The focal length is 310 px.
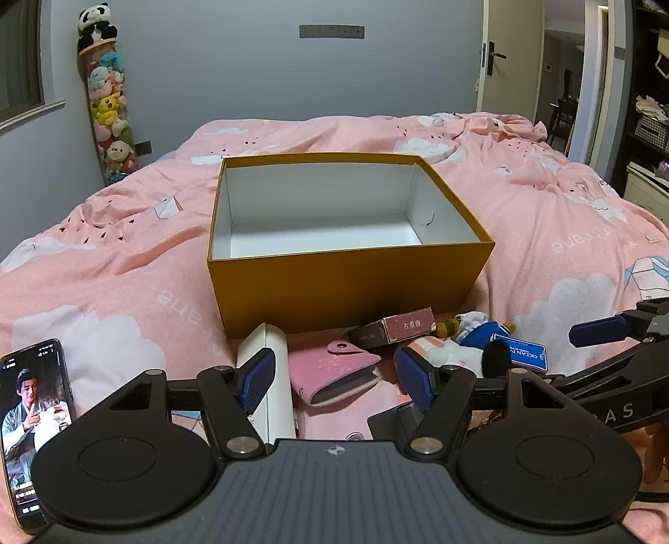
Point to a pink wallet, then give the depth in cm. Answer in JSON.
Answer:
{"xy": [335, 377], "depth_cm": 24.0}

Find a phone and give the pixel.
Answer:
(34, 419)

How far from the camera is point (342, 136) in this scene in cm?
69.0

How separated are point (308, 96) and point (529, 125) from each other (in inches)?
52.75

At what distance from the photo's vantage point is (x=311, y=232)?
468 millimetres

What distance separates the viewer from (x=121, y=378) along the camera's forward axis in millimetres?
176

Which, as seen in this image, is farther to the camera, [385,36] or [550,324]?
[385,36]

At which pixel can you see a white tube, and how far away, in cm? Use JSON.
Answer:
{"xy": [281, 397], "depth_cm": 23.4}

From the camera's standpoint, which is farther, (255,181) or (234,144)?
(234,144)

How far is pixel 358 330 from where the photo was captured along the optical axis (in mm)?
315

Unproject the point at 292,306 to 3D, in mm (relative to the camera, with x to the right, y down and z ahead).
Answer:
(-43, 25, 305)

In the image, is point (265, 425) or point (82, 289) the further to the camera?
point (82, 289)

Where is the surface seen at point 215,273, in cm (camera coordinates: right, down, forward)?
(-10.4, -0.6, 25.6)

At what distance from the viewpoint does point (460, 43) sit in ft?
5.040

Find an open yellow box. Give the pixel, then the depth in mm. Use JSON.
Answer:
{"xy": [347, 289], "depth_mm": 305}

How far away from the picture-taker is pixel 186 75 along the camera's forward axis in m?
1.480

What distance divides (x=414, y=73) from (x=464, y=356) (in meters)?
2.114

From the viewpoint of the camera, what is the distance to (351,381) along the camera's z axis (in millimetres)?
252

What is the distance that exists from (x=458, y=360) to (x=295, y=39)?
80.77 inches

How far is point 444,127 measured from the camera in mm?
1008

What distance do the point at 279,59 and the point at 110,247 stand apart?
6.002ft

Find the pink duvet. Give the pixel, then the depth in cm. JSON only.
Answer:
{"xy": [544, 234], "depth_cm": 30.9}
